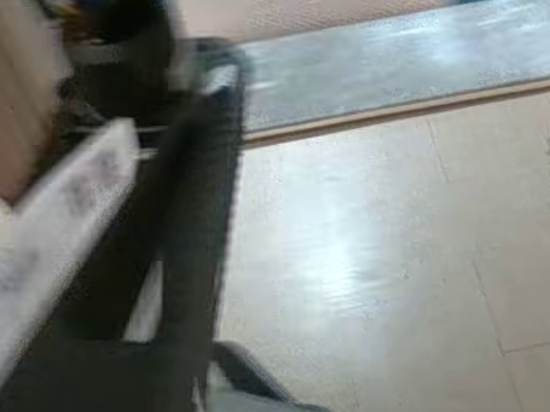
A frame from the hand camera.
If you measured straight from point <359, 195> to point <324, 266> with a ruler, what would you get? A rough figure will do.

about 136 mm

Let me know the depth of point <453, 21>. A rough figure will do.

about 1386 mm

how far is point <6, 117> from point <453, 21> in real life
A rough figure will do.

about 788 mm

